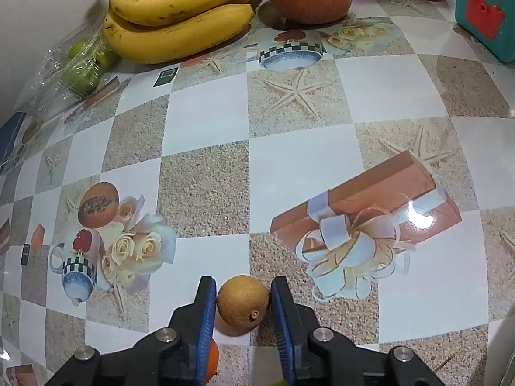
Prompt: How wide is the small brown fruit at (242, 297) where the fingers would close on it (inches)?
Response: It's about 1.0 in across.

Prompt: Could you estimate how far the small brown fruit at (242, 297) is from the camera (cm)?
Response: 11.8 cm, roughly.

